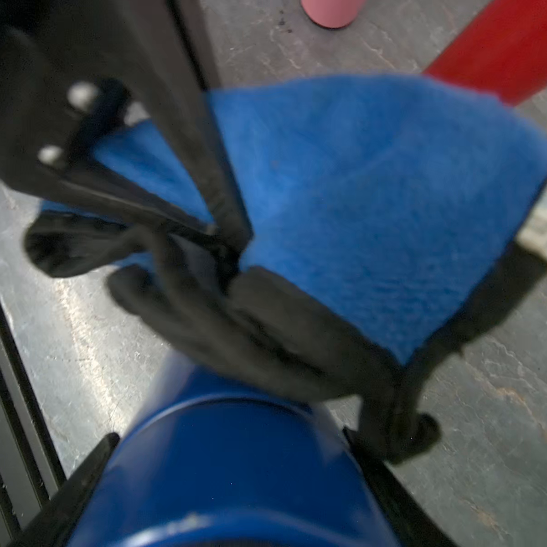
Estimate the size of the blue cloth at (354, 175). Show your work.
True size ≈ 8.1 cm
Endpoints: (212, 92), (497, 258)
Size in pixels = √((497 - 212)² + (258 - 92)²) = 330 px
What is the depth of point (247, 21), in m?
0.318
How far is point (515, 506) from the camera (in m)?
0.298
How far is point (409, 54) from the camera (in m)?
0.330
